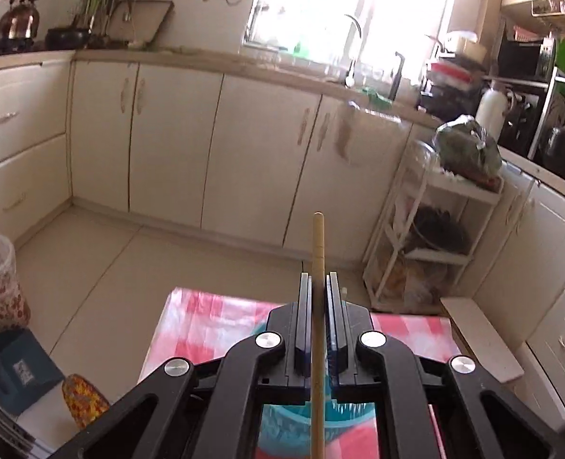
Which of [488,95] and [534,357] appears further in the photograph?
[488,95]

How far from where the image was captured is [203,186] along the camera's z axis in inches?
46.46

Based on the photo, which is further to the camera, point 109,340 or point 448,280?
point 448,280

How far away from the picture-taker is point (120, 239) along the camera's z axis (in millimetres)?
1188

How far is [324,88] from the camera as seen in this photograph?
3.168 feet

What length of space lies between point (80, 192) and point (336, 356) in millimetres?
1546

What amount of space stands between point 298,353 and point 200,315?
397 millimetres

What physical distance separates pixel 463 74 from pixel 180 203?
1.434 metres

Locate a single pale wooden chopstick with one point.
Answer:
(317, 242)

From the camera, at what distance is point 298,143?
1.070 meters

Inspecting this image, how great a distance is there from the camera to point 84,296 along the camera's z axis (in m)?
0.874

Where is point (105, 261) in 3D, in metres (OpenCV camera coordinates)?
(-0.729, 0.143, 1.049)

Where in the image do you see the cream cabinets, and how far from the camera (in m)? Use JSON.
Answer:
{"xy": [172, 144], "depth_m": 1.092}

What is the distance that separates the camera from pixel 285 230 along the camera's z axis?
1269 millimetres

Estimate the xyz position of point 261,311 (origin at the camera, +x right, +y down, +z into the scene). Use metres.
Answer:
(-0.036, 0.137, 0.481)

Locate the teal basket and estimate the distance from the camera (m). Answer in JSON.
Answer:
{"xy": [291, 428], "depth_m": 0.200}

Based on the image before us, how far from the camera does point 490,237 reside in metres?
0.935

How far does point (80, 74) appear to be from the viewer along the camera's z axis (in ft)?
3.027

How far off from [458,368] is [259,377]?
53 mm

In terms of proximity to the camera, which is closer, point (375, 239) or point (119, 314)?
point (119, 314)
